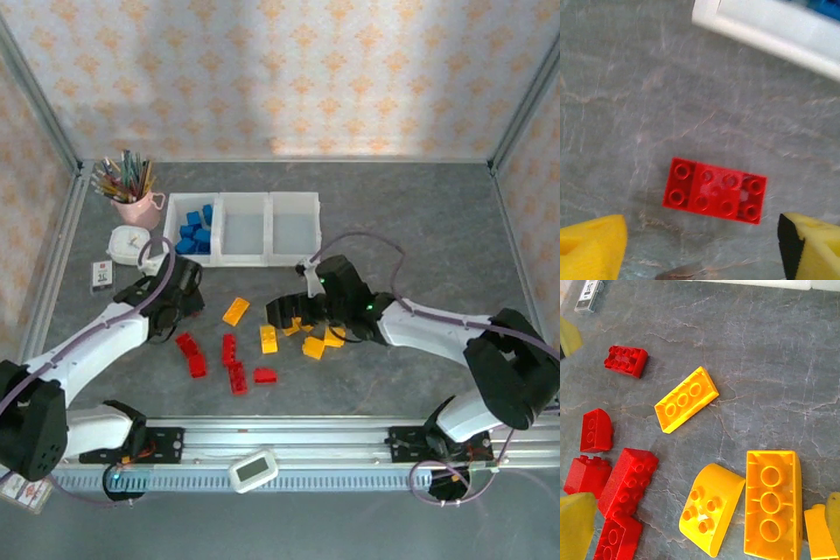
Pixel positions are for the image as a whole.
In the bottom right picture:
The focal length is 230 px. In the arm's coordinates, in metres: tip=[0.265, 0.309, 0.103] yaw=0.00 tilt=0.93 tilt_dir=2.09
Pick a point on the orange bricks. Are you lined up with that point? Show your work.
Orange bricks: at (772, 504)
Going straight down, the gripper lands at: (766, 499)
Offset right in the picture ≈ 0.003 m
Offset up in the picture ≈ -0.003 m
Picture right, in the arm's axes = (cos(yaw), sin(yaw)) = (cos(0.00), sin(0.00)) = (1.000, 0.000)
Picture up, in the arm's axes = (-sin(yaw), cos(yaw)) = (0.000, 1.000)
Move = offset right · picture right + offset up · picture up = 0.003 · (1.000, 0.000) + (-0.003) · (0.000, 1.000) = (0.003, -0.003) m
New position = tip + move = (0.265, 0.309) + (0.003, -0.003) = (0.268, 0.306) m
Distance to move = √(0.003² + (-0.003)²) = 0.004 m
Lined up (within 0.02 m)? 0.004 < 0.02, so yes
